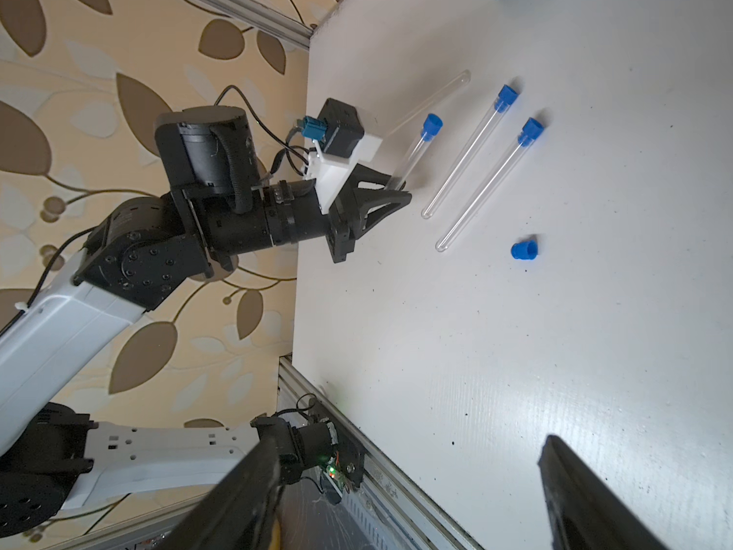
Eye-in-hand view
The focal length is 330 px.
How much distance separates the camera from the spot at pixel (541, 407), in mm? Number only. 273
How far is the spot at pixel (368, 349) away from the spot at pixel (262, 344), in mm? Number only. 434
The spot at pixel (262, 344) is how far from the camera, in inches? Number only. 33.2
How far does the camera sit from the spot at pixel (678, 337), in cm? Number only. 19.6
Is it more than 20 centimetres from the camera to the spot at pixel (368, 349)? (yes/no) yes
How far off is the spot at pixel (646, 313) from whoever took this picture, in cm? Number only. 21.1
